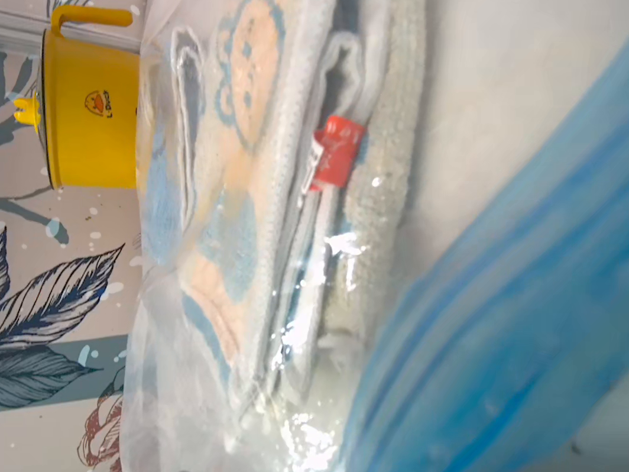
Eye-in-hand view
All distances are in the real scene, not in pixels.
Distance, the spot at (67, 362) to the spot at (103, 149)? Answer: ~12.9 inches
Of the spot at (67, 362) and the spot at (103, 149), which one is farther from the camera? Answer: The spot at (67, 362)
How far is the spot at (516, 52) from where the picture was taken? Answer: ~3.2 inches
Measure the spot at (320, 368) to the spot at (516, 52), straight line. Answer: ~3.4 inches
